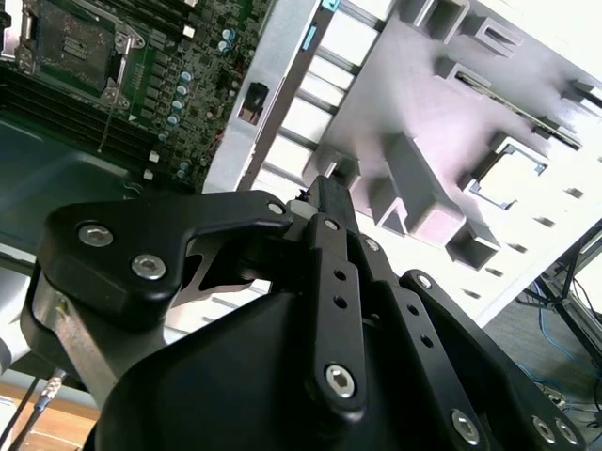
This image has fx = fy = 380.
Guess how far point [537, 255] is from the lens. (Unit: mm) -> about 426 mm
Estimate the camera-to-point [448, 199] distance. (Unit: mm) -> about 245 mm
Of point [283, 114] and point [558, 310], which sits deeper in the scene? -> point [558, 310]
